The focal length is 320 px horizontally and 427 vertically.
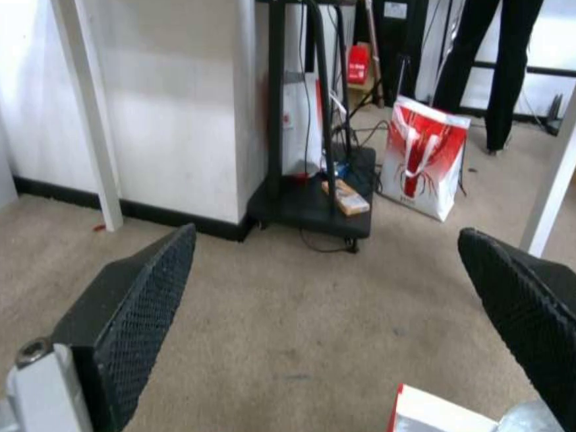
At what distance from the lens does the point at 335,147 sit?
1.522m

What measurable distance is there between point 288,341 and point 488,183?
131.0 centimetres

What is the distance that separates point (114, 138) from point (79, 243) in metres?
0.274

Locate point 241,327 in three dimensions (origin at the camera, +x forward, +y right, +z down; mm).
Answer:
(797, -114, 209)

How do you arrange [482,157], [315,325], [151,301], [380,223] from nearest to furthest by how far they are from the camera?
[151,301]
[315,325]
[380,223]
[482,157]

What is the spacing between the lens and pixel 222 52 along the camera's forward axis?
87.8 centimetres

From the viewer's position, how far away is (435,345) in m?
0.775

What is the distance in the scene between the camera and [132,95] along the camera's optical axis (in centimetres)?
99.5

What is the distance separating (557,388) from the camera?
0.078m

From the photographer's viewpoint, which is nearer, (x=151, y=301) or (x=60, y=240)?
(x=151, y=301)

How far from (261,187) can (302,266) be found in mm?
309

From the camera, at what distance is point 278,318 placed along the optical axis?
2.706ft

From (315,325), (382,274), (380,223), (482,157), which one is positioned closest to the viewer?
(315,325)

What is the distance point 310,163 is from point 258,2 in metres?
0.426

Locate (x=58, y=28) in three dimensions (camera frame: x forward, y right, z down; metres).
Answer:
(0.857, -0.599, -0.368)

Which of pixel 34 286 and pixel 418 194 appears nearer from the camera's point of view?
pixel 34 286

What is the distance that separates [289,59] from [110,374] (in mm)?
1280

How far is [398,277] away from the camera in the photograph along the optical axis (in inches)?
38.01

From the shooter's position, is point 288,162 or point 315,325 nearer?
point 315,325

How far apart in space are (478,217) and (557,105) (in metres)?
1.807

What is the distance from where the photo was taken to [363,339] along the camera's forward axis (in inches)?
30.79

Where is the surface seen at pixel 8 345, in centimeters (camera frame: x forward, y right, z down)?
(73.4, -62.8, 21.8)

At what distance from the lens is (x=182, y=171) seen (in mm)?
1043
